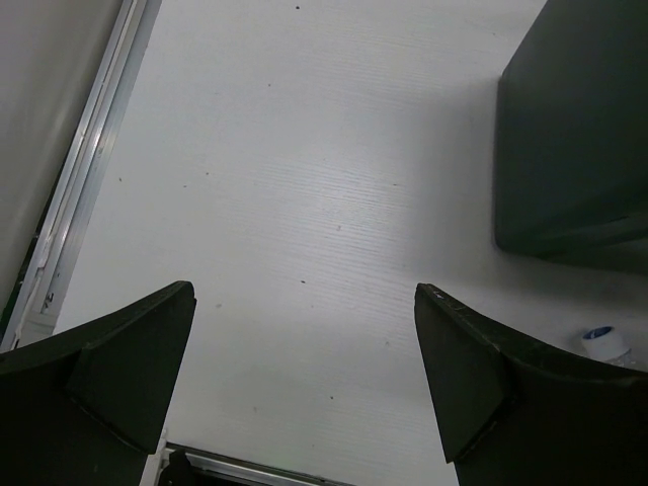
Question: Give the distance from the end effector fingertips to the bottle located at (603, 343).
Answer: 375mm

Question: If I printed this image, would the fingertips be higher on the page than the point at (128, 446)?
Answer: yes

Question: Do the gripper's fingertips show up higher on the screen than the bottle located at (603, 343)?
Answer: yes

